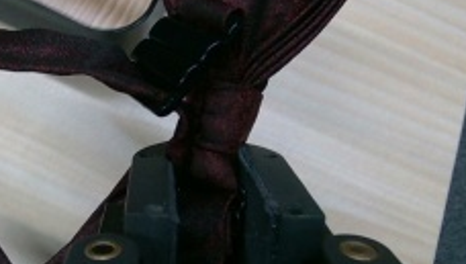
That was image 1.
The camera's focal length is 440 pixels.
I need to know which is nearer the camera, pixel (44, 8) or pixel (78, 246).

pixel (78, 246)

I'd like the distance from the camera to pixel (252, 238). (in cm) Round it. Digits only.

9

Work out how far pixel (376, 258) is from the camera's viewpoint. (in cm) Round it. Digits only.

7

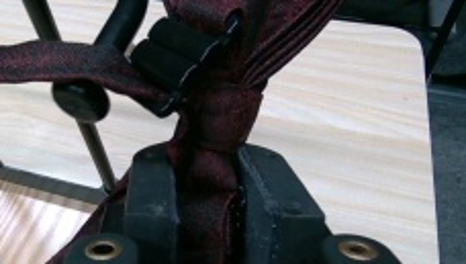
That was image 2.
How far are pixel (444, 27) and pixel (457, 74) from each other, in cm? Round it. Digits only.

20

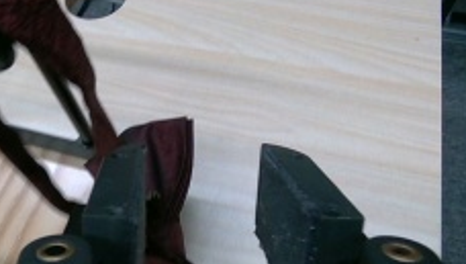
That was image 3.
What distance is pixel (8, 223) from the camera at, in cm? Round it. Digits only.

23

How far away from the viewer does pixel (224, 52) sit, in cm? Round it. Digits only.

32

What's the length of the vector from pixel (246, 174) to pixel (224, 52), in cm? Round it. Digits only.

10

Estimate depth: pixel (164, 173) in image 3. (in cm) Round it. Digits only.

21

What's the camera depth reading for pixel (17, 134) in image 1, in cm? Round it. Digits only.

17

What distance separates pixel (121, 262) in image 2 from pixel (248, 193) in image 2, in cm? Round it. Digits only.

3

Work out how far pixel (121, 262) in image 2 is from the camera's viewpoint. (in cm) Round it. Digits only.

6

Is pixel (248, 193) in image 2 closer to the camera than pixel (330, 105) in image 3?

Yes

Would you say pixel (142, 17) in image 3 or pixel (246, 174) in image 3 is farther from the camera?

pixel (142, 17) in image 3

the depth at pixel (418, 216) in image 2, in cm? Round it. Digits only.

30

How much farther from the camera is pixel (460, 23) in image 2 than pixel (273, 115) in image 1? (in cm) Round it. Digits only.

118

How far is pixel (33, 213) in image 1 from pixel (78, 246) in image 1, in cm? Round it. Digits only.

11

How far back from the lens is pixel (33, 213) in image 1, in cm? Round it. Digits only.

16

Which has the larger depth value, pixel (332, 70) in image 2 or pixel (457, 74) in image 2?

pixel (457, 74) in image 2

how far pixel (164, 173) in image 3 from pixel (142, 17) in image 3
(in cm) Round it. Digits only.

16

